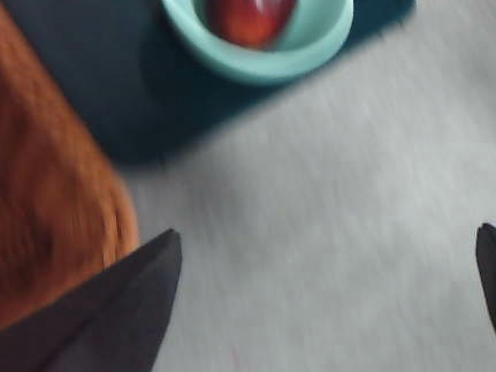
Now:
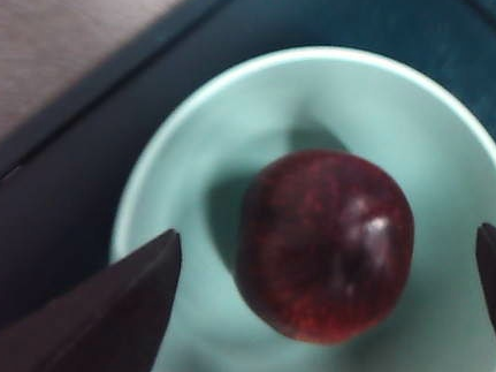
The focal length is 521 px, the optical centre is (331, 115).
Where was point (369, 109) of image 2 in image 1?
out of view
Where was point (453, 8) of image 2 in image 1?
out of view
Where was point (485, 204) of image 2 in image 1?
out of view
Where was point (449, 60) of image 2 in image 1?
out of view
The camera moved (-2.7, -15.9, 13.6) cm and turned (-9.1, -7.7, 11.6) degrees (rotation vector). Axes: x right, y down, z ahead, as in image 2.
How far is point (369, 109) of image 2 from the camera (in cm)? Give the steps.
In image 1: out of view, so can't triangulate
Depth by eye ≈ 19.2 cm
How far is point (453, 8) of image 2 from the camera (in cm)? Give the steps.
In image 1: out of view, so can't triangulate
Depth by eye ≈ 24.9 cm
